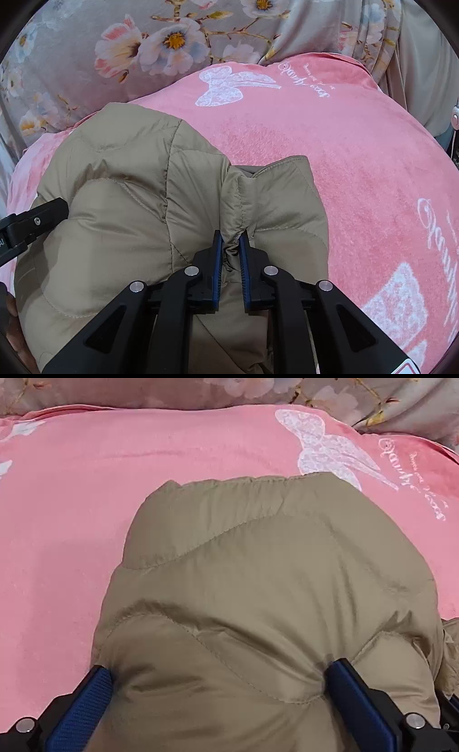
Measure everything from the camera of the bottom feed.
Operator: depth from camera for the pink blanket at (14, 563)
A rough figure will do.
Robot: Around 0.23 m.
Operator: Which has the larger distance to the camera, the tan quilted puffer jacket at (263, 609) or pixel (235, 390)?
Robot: The farther one is pixel (235, 390).
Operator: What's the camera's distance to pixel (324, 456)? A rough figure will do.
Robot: It's roughly 0.44 m from the lens.
